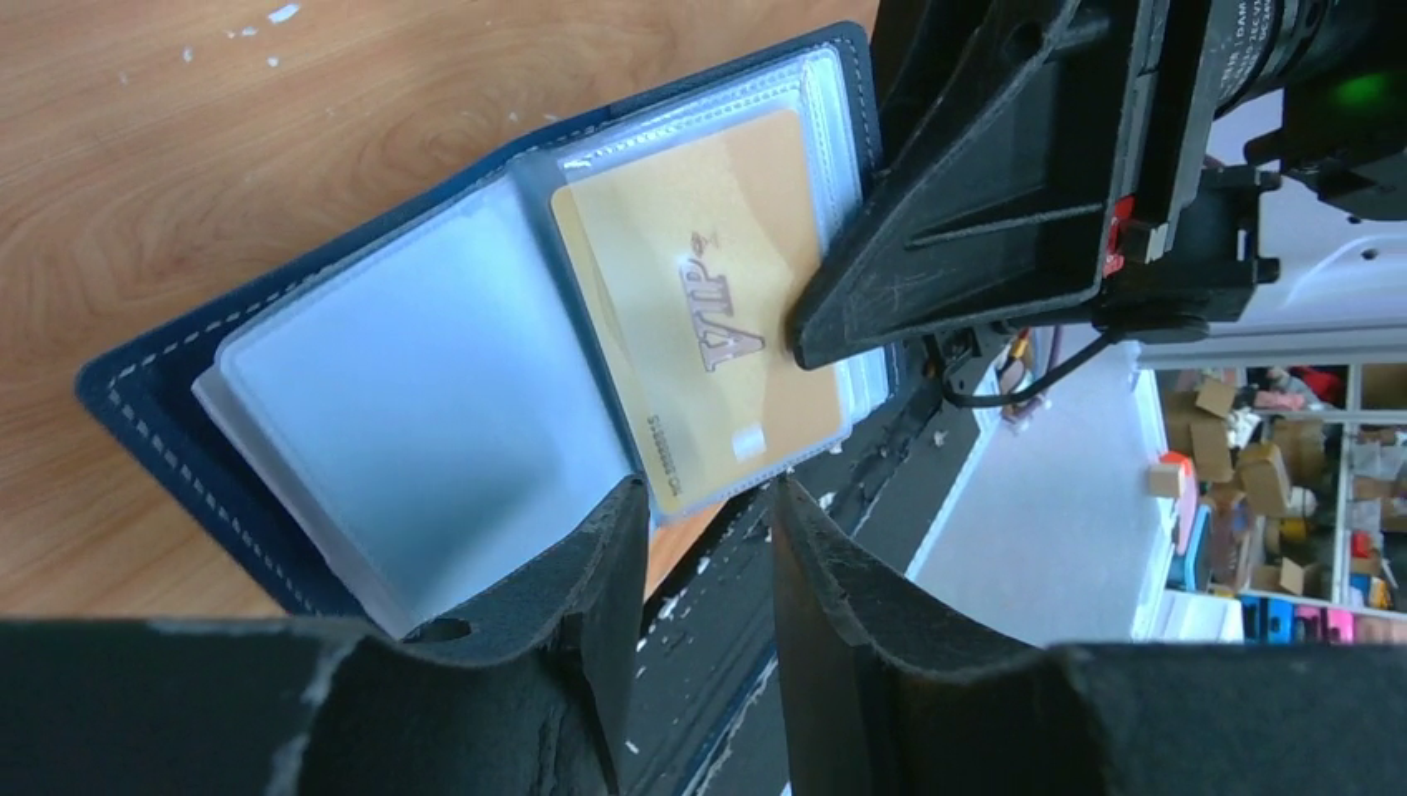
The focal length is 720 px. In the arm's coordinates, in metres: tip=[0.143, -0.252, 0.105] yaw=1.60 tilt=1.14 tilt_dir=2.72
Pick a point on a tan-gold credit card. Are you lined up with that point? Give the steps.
Tan-gold credit card: pixel (691, 236)
Going straight down, the gripper lands at: (482, 473)
Error right in the picture ≈ -0.003 m
Error up in the picture ≈ 0.053 m
Picture right, in the arm's axes = (cos(yaw), sin(yaw)) = (cos(1.60), sin(1.60)) = (-0.029, 1.000)
Picture up, in the arm's axes = (-sin(yaw), cos(yaw)) = (-1.000, -0.029)
Move = error right · picture right + error up · picture up = -0.003 · (-0.029, 1.000) + 0.053 · (-1.000, -0.029) = (-0.053, -0.005) m
Target = tip + move = (0.143, -0.252) + (-0.053, -0.005) = (0.090, -0.257) m
Length of the move = √((-0.053)² + (-0.005)²) = 0.053 m
Lined up (within 0.02 m)? 0.053 ≥ 0.02, so no
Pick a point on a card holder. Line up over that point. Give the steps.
Card holder: pixel (133, 382)
Going straight down, the gripper lands at: (482, 473)
Error right in the picture ≈ -0.092 m
Error up in the picture ≈ 0.017 m
Picture right, in the arm's axes = (cos(yaw), sin(yaw)) = (cos(1.60), sin(1.60)) = (-0.029, 1.000)
Picture up, in the arm's axes = (-sin(yaw), cos(yaw)) = (-1.000, -0.029)
Move = error right · picture right + error up · picture up = -0.092 · (-0.029, 1.000) + 0.017 · (-1.000, -0.029) = (-0.014, -0.092) m
Target = tip + move = (0.143, -0.252) + (-0.014, -0.092) = (0.129, -0.344) m
Length of the move = √((-0.014)² + (-0.092)²) = 0.093 m
Lined up to begin with (within 0.02 m)? 0.093 ≥ 0.02, so no
